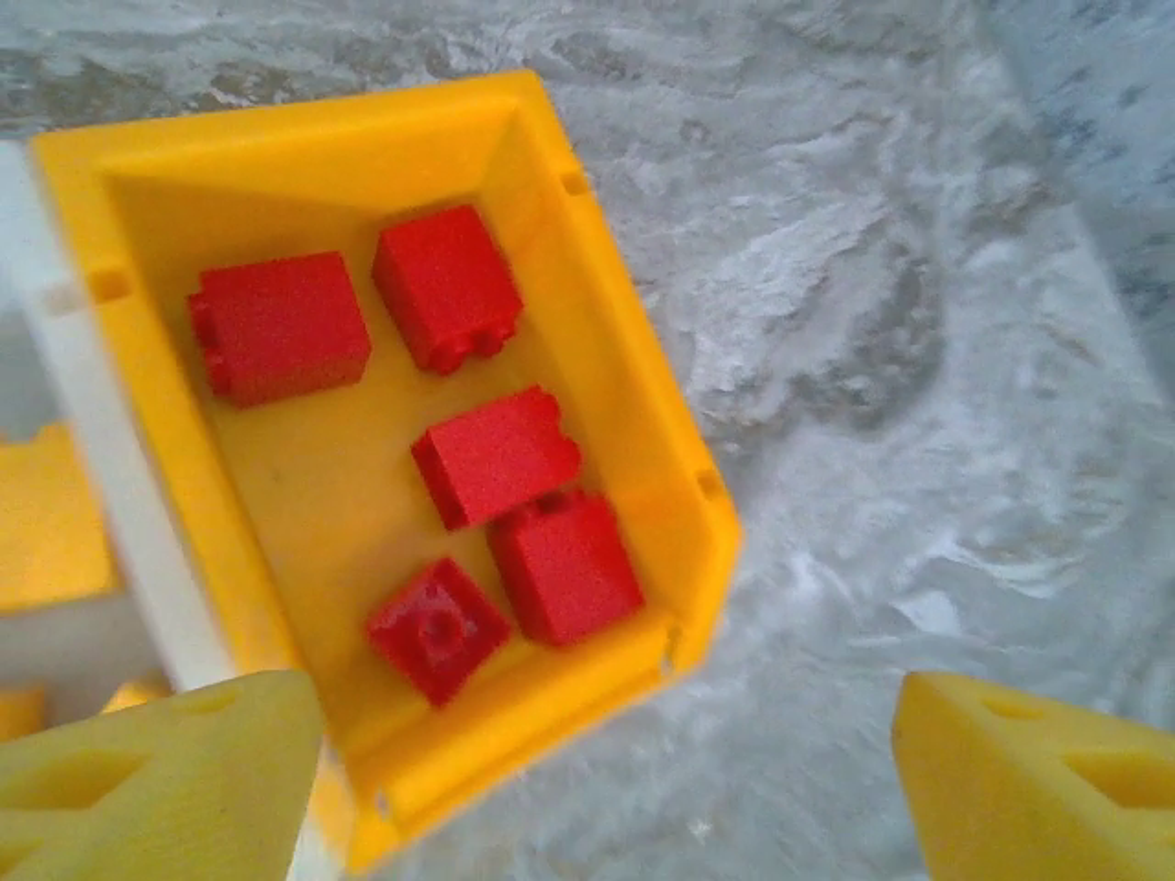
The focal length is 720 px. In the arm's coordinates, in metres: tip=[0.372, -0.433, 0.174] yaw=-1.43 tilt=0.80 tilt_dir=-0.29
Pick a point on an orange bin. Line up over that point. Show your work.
Orange bin: at (606, 358)
Going straight down, the gripper lands at: (432, 668)
Gap right in the image ≈ 0.036 m
Gap up in the image ≈ 0.085 m
Image right, in the arm's axes = (cos(yaw), sin(yaw)) = (cos(-1.43), sin(-1.43)) = (0.140, -0.990)
Image up, in the arm's axes = (-sin(yaw), cos(yaw)) = (0.990, 0.140)
Move = gap right × image right + gap up × image up = 0.036 × (0.140, -0.990) + 0.085 × (0.990, 0.140) = (0.089, -0.024) m
Target = tip + move = (0.372, -0.433) + (0.089, -0.024) = (0.461, -0.457) m
Length of the move = √(0.089² + (-0.024)²) = 0.092 m
Lined up before the move (within 0.02 m)? 0.092 ≥ 0.02, so no
